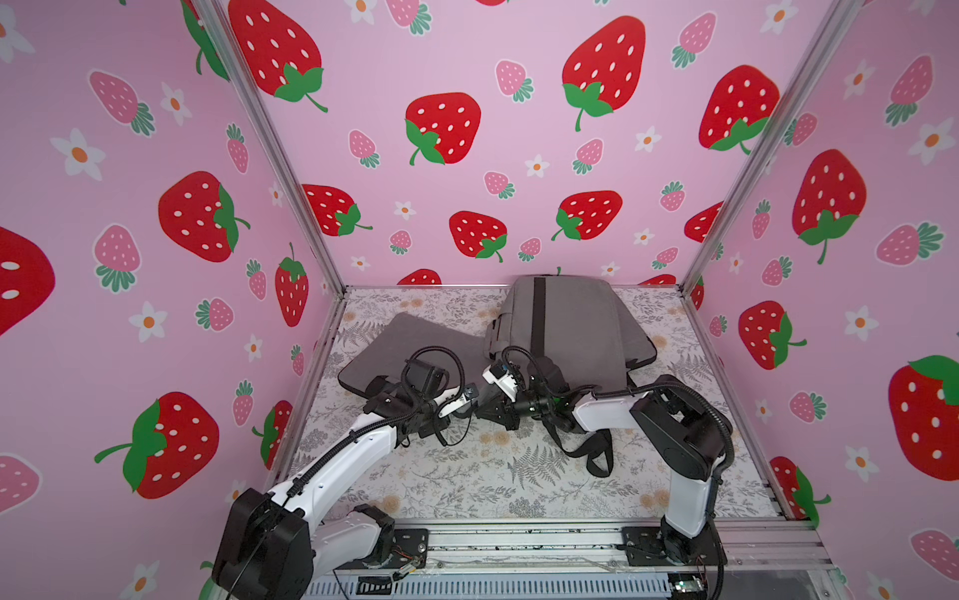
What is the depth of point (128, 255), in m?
0.55
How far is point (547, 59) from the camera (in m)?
0.78
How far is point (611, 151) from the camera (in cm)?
92.7
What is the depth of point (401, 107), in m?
0.88
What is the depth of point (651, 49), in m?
0.76
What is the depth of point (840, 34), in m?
0.71
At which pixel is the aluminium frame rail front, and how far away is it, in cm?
(582, 558), 74.4 cm
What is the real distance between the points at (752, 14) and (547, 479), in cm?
105.3
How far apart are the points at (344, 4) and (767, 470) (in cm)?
139.4
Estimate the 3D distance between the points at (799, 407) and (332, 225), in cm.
128.0
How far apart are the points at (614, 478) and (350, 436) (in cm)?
61.3
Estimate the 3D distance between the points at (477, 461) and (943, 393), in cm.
81.6
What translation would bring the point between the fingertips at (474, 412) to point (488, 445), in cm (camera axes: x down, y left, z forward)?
9.1, -3.2, 4.0
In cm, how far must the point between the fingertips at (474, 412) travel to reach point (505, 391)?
10.8
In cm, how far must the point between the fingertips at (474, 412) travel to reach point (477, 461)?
12.2
